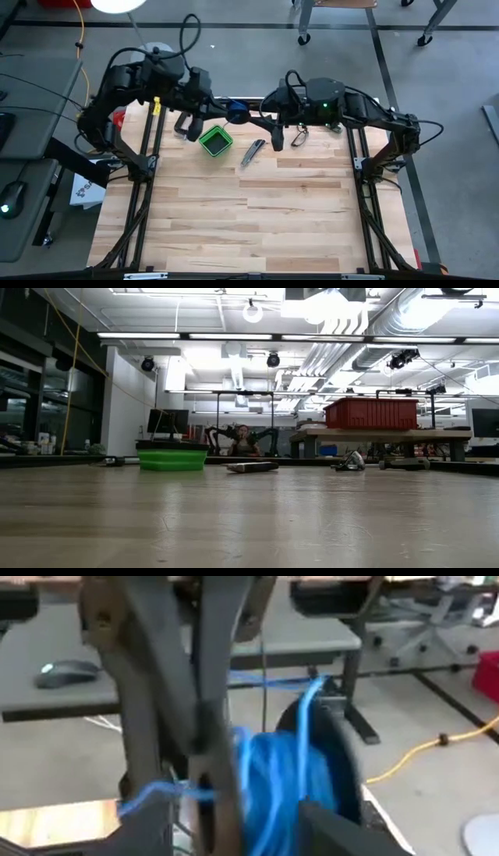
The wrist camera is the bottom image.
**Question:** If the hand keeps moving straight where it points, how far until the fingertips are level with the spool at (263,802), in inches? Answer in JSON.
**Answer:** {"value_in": 0.6}

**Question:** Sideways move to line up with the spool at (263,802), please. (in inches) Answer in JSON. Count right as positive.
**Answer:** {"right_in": 0.3}

